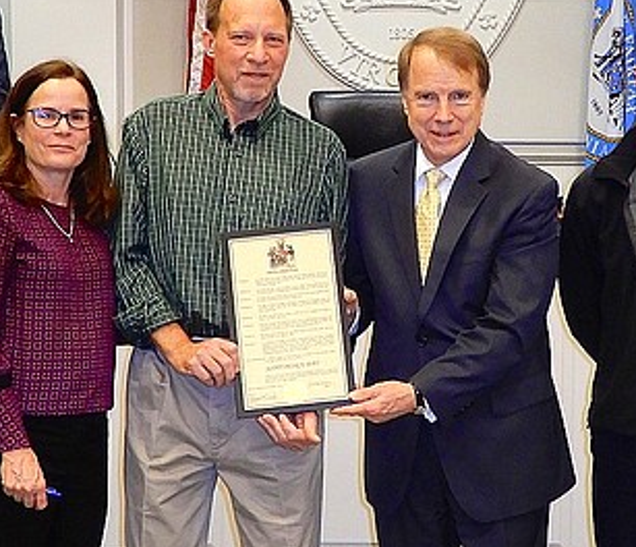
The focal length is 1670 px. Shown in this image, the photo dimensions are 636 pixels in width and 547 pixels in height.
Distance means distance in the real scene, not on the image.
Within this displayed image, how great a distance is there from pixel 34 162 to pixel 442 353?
0.84 metres

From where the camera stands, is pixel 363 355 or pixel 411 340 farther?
pixel 363 355

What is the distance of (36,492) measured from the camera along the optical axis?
294cm

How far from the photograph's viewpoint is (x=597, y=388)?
3296 mm

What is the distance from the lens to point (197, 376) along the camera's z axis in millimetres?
3067

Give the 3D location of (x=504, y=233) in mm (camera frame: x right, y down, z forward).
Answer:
(354, -77, 3178)

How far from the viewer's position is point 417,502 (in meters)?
3.26

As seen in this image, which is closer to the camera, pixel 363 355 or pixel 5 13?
pixel 363 355

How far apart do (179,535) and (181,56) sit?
14.7 feet

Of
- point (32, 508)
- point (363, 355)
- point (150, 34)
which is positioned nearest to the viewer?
point (32, 508)

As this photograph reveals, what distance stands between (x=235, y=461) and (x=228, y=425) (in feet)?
0.23

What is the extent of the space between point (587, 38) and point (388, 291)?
4547 mm

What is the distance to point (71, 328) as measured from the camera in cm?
306

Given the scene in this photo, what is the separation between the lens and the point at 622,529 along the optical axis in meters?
3.31

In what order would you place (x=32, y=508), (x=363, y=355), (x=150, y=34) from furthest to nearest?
(x=150, y=34), (x=363, y=355), (x=32, y=508)

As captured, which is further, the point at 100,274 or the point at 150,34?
the point at 150,34

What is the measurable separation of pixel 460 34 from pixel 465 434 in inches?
29.8

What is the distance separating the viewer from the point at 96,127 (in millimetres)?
3146

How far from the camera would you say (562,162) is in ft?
24.7

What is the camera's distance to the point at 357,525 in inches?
184

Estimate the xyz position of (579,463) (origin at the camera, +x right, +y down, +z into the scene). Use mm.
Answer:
(724, 525, 4592)

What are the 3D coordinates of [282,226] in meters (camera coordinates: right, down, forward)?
(-0.06, -0.09, 3.10)

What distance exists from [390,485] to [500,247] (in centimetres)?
51
